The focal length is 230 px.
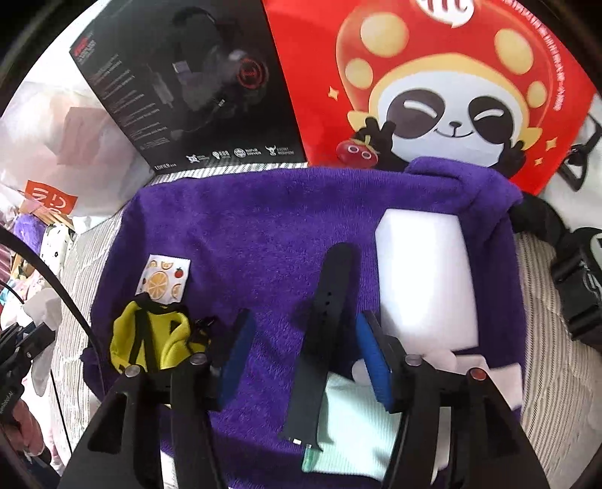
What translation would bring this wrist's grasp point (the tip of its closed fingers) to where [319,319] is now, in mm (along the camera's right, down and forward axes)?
(7, 3, 8)

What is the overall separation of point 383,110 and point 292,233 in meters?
0.109

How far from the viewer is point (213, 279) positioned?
6.54 inches

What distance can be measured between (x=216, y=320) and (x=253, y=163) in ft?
0.508

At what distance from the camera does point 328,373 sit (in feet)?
0.386

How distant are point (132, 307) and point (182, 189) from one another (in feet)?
0.360

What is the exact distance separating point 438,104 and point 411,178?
5.5cm

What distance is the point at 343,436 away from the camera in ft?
0.317

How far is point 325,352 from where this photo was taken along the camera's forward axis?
0.125 meters

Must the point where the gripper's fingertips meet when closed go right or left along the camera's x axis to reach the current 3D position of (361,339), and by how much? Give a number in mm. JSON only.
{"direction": "right", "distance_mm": 27}

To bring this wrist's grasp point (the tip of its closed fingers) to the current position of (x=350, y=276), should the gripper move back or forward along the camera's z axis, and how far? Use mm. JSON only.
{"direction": "forward", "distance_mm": 19}

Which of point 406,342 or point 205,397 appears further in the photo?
point 406,342

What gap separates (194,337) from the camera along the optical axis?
0.126m

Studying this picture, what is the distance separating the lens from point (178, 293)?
165mm

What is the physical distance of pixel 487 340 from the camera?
0.345 feet

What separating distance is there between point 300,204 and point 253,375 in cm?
12.2

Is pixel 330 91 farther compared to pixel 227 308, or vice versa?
pixel 227 308

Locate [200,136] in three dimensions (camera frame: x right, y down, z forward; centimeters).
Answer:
(-10.4, -11.7, 18.9)

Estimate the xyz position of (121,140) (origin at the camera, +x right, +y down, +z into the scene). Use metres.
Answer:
(-0.230, -0.144, 0.193)

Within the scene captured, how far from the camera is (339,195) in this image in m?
0.153

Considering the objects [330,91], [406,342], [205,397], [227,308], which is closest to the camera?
[205,397]

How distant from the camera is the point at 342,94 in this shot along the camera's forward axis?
12.3cm

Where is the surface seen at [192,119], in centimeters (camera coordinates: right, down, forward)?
(-10.5, -12.6, 16.8)

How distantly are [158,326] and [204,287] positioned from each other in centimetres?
4.9

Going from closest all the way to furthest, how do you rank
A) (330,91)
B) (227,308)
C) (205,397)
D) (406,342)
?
(205,397) < (406,342) < (330,91) < (227,308)

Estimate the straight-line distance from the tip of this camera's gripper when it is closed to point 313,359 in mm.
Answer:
24
